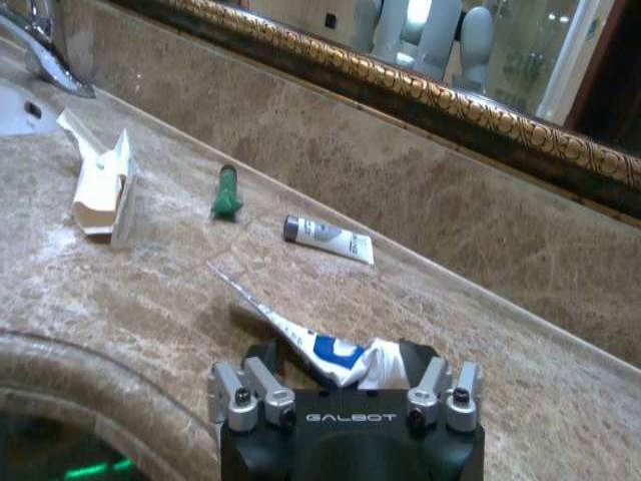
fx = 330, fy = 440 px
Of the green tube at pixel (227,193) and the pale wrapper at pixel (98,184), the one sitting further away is the green tube.
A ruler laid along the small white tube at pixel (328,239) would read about 0.117 meters.
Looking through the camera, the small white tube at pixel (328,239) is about 0.389 meters away.
